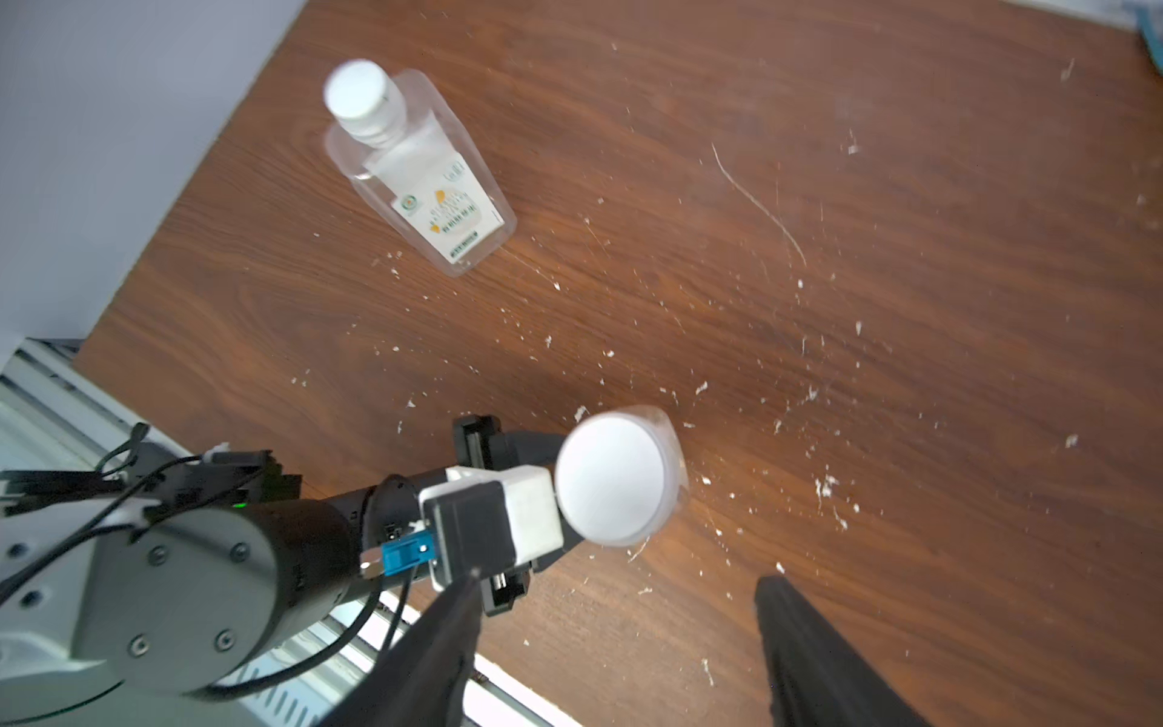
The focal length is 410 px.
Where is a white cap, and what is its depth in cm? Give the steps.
Location: (361, 94)
Edge pixels: (339, 123), (393, 82)
Size in the image = √((393 - 339)² + (123 - 82)²) = 68 px
Real size ≈ 3.9 cm
Distance from the camera = focal length × real size / size in the image = 410 × 3.9 / 68 = 23.5 cm
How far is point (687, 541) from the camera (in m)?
0.32
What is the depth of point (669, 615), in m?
0.31
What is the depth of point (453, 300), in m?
0.39
